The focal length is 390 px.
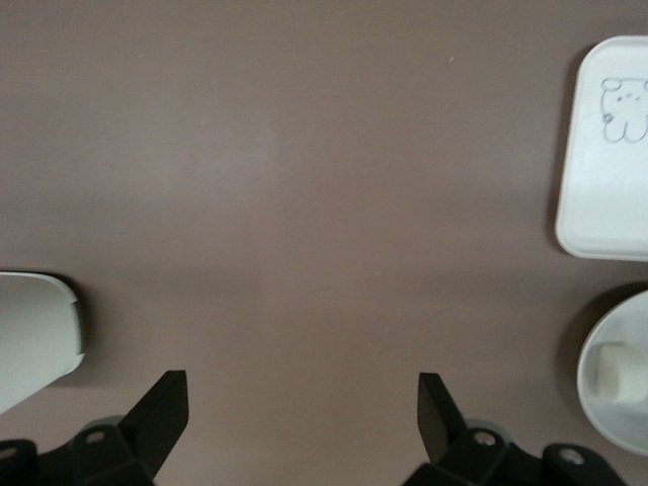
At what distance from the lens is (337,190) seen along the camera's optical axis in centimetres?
44.7

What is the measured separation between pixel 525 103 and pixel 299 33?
0.25m

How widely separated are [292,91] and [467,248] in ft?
0.86

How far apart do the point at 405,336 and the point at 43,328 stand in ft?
1.37

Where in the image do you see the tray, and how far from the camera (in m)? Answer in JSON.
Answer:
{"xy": [608, 182], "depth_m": 0.415}

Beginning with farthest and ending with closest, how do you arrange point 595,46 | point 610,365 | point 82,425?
point 82,425 > point 610,365 > point 595,46

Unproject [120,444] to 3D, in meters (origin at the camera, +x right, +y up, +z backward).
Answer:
(-0.055, -0.053, -0.105)

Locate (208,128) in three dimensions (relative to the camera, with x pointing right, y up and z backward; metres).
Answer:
(-0.136, 0.137, -0.448)

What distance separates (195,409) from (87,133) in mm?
371

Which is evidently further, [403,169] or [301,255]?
[301,255]

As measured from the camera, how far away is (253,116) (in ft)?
1.45

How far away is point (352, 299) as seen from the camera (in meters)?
0.47

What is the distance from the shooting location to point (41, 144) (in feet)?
1.54

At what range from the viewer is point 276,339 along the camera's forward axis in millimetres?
486

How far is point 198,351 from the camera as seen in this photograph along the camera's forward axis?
49.9 cm

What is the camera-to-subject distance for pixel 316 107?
1.421 ft

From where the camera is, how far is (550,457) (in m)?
0.10
